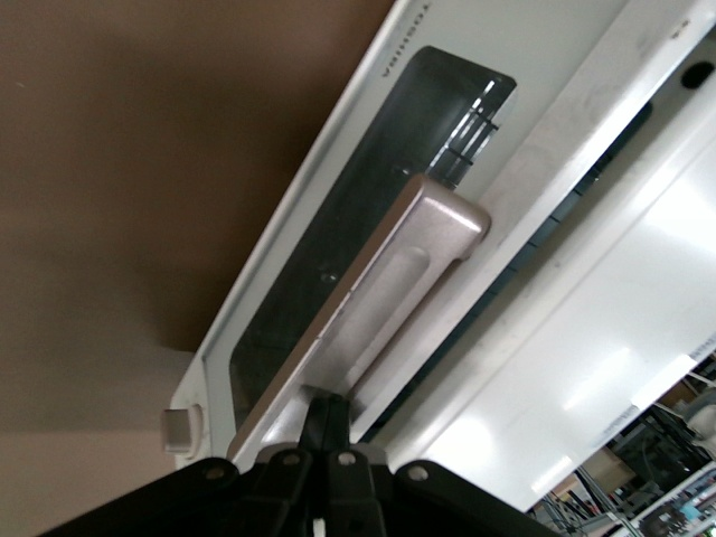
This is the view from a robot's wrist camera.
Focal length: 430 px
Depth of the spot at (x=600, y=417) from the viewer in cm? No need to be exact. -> Approx. 24 cm.
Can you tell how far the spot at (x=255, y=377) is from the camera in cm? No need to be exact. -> Approx. 27 cm.
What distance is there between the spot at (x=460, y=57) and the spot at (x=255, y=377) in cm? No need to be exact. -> Approx. 22 cm.
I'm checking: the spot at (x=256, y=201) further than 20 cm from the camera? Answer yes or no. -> Yes.
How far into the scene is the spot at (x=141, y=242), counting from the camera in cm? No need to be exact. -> Approx. 29 cm.
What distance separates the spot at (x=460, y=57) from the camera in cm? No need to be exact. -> Approx. 19 cm.
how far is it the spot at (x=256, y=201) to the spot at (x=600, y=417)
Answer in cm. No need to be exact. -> Approx. 25 cm.
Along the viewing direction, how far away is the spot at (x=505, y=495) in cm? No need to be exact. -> Approx. 26 cm.
